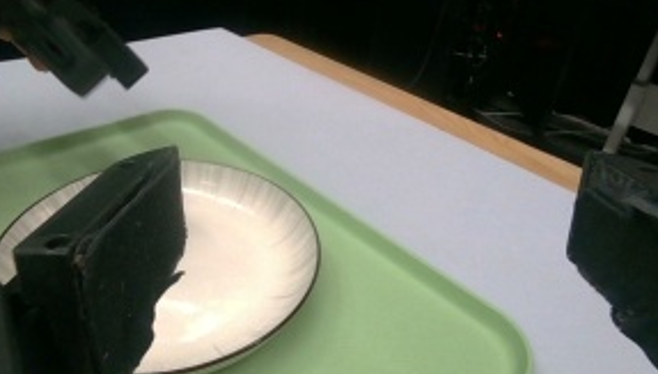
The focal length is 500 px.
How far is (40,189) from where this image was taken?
0.37 metres

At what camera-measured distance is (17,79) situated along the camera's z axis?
52.4 cm

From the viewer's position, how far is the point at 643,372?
301 mm

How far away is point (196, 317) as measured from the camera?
28.6 cm

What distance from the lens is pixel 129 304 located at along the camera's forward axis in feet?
0.26

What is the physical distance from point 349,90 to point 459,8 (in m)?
1.25

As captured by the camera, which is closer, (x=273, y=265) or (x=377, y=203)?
(x=273, y=265)

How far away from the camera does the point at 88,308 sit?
68 mm

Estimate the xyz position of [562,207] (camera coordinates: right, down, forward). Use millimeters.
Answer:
(206, 18, 441)

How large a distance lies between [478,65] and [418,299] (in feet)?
6.05

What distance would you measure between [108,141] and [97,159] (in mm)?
29

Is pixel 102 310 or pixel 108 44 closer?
pixel 102 310

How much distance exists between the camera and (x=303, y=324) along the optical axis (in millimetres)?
299

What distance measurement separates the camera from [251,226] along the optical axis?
346 mm

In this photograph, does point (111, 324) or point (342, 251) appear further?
point (342, 251)

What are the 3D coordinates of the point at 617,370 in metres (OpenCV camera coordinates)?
(0.171, 0.108, 0.301)

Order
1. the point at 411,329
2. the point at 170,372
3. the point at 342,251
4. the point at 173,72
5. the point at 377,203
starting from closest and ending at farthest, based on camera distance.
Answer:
the point at 170,372
the point at 411,329
the point at 342,251
the point at 377,203
the point at 173,72

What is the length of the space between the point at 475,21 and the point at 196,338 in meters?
1.89

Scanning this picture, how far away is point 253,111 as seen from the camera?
525mm

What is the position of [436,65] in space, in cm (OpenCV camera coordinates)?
(39.7, -45.0, 181.4)

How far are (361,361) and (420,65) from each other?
1717 mm

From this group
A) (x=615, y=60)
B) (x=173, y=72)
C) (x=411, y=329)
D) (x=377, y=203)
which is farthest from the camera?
(x=615, y=60)

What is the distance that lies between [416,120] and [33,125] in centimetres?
38.3
